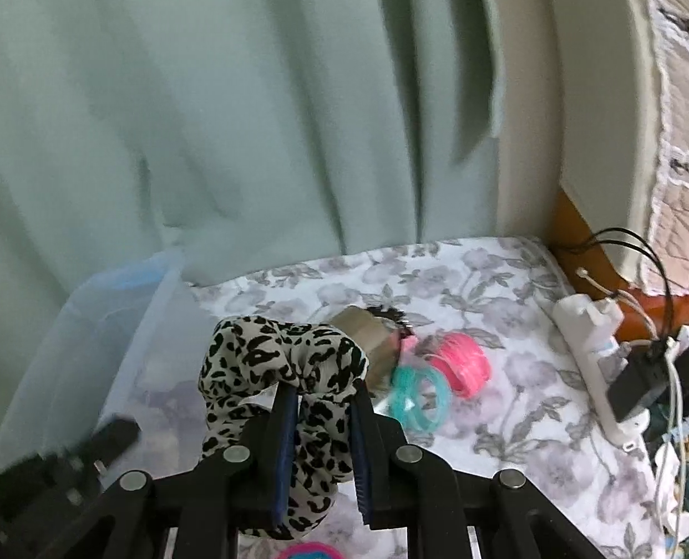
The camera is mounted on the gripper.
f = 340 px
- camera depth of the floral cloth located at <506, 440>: 27.1 centimetres
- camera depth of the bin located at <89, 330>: 37.3 centimetres
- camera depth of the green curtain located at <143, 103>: 32.5 centimetres
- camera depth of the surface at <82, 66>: 27.8 centimetres
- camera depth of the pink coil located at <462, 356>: 29.5 centimetres
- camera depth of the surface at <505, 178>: 43.4 centimetres
